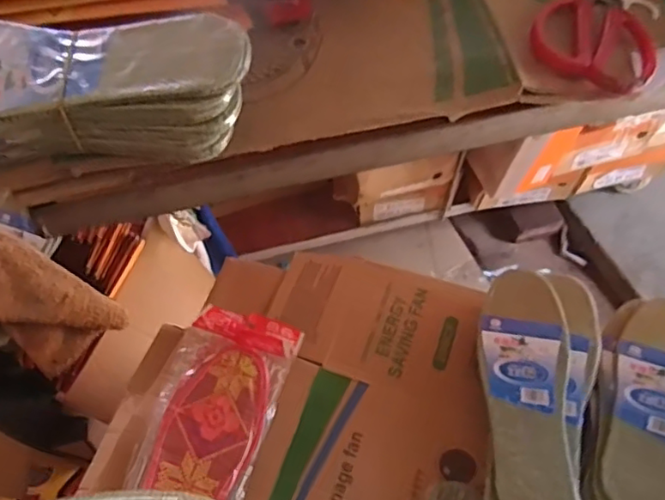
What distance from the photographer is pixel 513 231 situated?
1356 millimetres

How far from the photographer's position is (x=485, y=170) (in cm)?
108.7

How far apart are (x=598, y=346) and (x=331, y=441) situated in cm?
26.3

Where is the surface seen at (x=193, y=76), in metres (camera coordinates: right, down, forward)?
(-0.078, -0.091, 0.329)

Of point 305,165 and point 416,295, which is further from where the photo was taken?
point 416,295

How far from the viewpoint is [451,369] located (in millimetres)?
576

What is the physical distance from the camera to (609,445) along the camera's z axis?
504mm

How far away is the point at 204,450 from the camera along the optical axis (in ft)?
1.546

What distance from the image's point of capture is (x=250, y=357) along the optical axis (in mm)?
533

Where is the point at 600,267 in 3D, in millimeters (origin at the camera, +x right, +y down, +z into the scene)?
(554, 54, 1315)

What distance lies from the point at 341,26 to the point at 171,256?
0.610 meters

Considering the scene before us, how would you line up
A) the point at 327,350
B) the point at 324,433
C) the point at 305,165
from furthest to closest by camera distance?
1. the point at 327,350
2. the point at 324,433
3. the point at 305,165

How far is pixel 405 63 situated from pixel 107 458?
389mm

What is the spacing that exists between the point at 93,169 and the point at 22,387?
1.641ft

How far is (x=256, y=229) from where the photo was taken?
112.9 centimetres

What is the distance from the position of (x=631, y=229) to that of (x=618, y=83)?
41.40 inches

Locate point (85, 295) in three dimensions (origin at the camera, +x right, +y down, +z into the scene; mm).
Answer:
(-319, 61, 710)

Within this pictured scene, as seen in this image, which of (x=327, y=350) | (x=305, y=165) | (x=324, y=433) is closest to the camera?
(x=305, y=165)

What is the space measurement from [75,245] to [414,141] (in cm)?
54.2

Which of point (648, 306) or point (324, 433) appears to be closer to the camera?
point (324, 433)

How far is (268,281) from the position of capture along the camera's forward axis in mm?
631

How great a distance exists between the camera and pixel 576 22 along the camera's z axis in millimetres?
416
